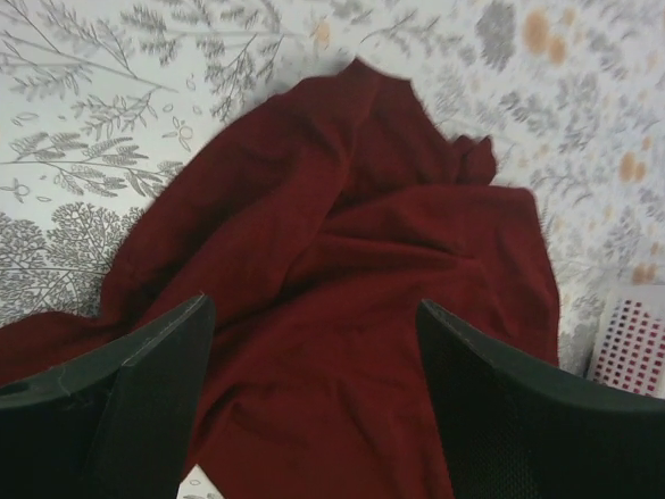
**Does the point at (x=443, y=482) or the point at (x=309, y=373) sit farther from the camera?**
the point at (x=443, y=482)

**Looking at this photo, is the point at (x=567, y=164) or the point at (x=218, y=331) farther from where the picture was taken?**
the point at (x=567, y=164)

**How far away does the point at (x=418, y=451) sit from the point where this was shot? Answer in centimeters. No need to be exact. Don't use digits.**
forty-six centimetres

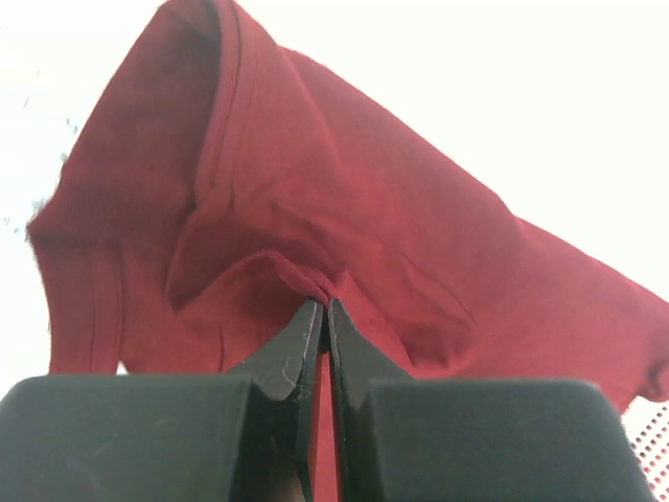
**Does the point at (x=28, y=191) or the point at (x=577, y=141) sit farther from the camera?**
the point at (x=577, y=141)

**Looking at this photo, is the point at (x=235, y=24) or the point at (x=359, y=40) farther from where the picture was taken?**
the point at (x=359, y=40)

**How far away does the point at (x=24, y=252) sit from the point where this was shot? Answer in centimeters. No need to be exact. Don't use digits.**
fourteen centimetres

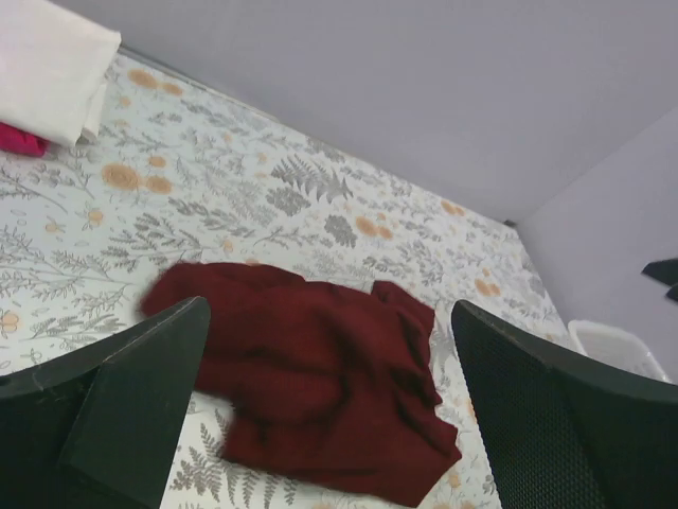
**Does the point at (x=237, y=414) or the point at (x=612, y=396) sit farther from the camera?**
the point at (x=237, y=414)

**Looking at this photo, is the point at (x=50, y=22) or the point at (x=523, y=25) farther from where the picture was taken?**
the point at (x=523, y=25)

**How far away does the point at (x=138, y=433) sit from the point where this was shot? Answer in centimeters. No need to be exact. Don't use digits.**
ten centimetres

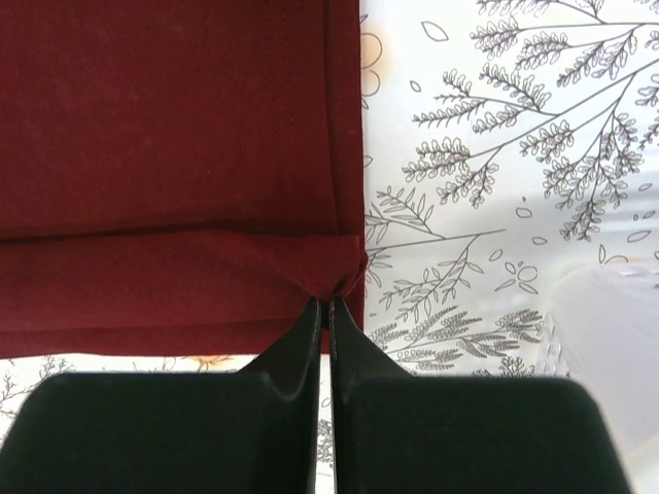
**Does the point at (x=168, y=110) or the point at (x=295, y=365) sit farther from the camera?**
the point at (x=168, y=110)

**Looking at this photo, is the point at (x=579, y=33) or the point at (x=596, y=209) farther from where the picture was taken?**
the point at (x=596, y=209)

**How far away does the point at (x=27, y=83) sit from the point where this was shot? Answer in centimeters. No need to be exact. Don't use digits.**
fourteen centimetres

